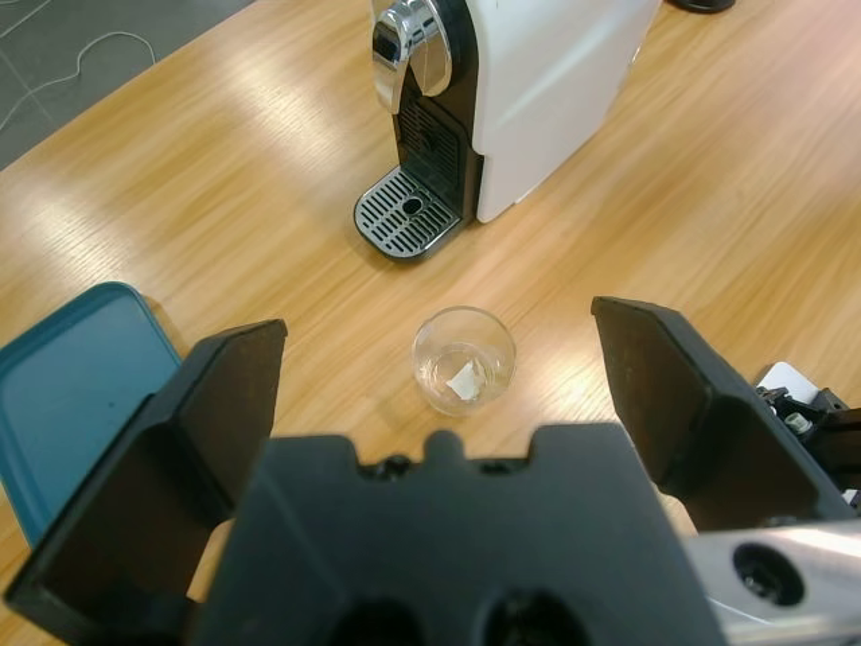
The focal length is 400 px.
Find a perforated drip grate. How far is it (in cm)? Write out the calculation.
Pixel: (401, 218)
Opposite edges: (377, 247), (429, 190)
Apparent size = √((429 - 377)² + (247 - 190)²) = 77 px
Physical size ≈ 7.4 cm
Distance = focal length × physical size / apparent size = 400 × 7.4 / 77 = 38.4 cm
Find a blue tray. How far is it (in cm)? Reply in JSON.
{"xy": [76, 373], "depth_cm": 35.0}
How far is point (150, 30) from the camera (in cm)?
151.5
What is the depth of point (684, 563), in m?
0.042
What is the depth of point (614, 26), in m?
0.281
